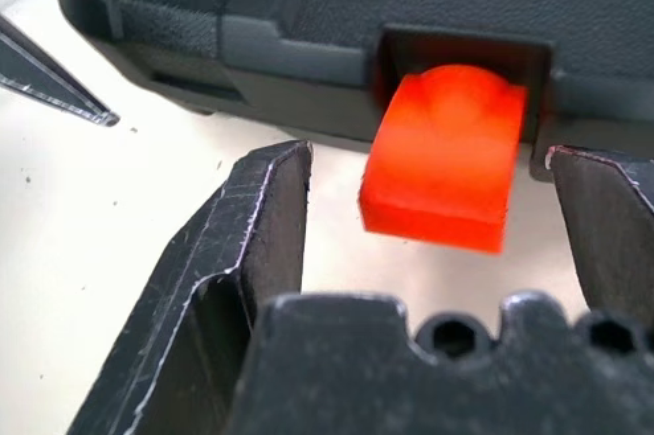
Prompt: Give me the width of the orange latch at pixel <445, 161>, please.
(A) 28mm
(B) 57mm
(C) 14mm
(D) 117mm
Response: (A) 28mm

